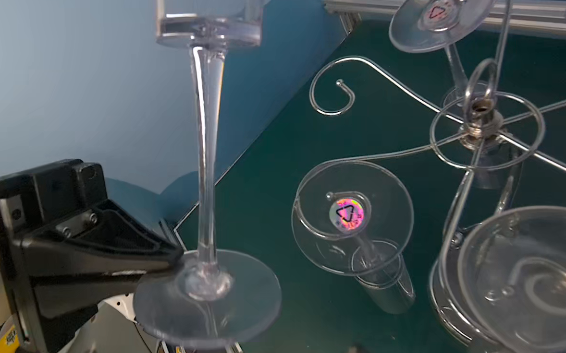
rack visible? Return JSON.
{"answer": true}
